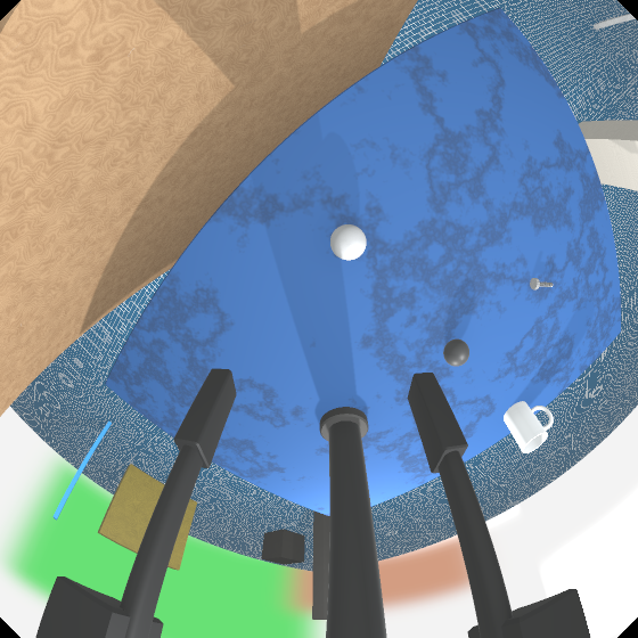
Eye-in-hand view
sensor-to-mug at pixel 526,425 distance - 16.6 inches.
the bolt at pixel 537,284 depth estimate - 13.1 inches.
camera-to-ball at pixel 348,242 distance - 11.4 inches.
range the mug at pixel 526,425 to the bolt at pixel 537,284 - 12.1 inches.
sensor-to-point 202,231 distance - 12.7 inches.
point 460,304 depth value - 14.6 inches.
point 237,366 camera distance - 16.6 inches.
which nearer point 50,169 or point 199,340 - Point 50,169.
